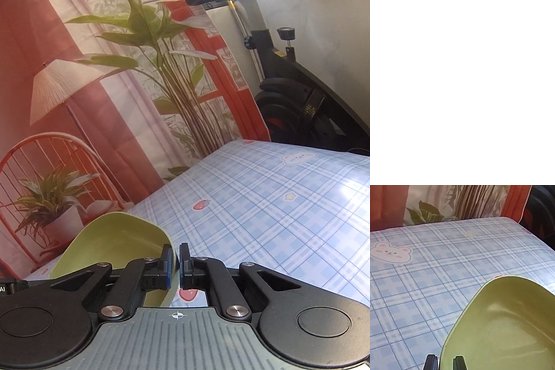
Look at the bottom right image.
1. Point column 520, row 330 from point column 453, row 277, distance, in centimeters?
roughly 17.5 cm
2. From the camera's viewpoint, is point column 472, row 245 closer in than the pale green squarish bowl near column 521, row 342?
no
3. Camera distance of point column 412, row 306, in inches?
roughly 12.4 in
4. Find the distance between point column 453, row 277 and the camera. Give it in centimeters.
roughly 37.6 cm
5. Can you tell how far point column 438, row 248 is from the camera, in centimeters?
roughly 42.5 cm
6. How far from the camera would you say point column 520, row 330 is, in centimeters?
roughly 22.0 cm
